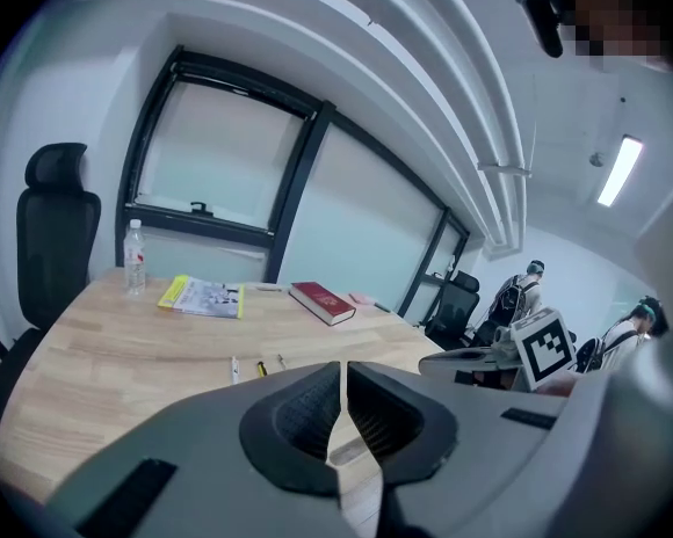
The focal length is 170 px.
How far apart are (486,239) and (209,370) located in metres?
3.339

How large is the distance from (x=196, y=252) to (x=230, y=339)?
76.7 centimetres

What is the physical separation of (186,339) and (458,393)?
541 millimetres

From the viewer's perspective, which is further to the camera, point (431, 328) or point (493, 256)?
point (493, 256)

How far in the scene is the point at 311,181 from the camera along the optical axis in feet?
3.524

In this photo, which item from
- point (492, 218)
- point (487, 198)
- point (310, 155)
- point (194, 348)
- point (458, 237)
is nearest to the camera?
point (194, 348)

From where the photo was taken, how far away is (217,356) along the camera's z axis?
0.351 metres

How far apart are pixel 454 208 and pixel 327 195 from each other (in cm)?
156.1

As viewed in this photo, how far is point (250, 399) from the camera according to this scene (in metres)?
0.061

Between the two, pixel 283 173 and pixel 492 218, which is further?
pixel 492 218

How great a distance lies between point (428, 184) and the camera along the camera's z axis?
150.7cm

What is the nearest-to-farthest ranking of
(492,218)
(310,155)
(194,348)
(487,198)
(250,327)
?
1. (194,348)
2. (250,327)
3. (310,155)
4. (487,198)
5. (492,218)

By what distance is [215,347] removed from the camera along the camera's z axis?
0.373 meters

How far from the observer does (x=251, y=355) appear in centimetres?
39.9

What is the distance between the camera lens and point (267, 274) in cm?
108.1

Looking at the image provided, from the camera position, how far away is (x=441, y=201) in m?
1.744

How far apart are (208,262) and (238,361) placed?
2.742 feet

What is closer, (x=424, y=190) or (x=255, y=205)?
(x=255, y=205)

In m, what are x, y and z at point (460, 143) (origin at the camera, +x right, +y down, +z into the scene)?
(0.898, -0.941, 0.972)

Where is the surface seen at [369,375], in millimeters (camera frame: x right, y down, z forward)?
(18, 57, 84)

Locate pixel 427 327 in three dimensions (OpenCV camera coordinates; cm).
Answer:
(96.9, 62.0, 167.5)

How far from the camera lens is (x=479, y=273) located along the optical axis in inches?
102.53

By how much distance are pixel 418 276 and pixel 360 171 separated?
4.696ft
